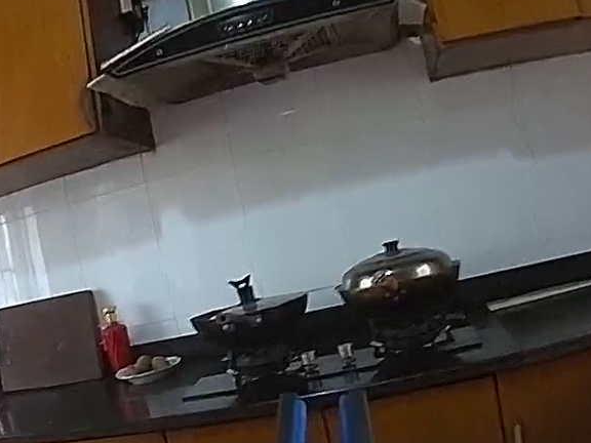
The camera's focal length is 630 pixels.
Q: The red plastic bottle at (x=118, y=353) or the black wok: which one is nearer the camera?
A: The black wok.
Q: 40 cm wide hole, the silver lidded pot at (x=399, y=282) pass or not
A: Yep.
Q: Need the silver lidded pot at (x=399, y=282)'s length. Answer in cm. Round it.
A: 28 cm.
